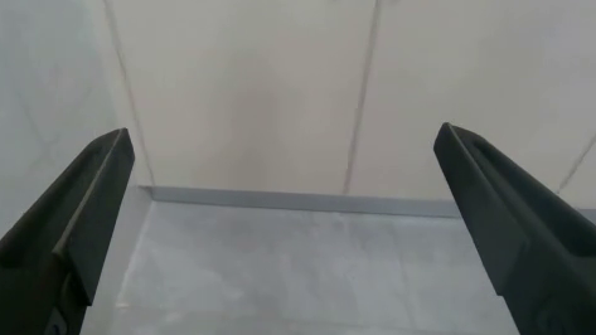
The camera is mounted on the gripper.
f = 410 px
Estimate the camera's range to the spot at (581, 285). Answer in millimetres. 77 mm.
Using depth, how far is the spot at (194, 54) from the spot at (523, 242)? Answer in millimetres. 620 mm.
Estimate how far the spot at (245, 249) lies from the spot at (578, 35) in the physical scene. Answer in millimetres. 687 mm.
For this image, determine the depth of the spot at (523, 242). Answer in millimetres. 91 mm.
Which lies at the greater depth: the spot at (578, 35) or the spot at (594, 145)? The spot at (594, 145).
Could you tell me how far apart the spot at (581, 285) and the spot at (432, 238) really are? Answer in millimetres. 881 mm.
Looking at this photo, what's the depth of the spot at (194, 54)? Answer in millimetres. 636 mm.
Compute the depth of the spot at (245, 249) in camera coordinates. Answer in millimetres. 860 mm.
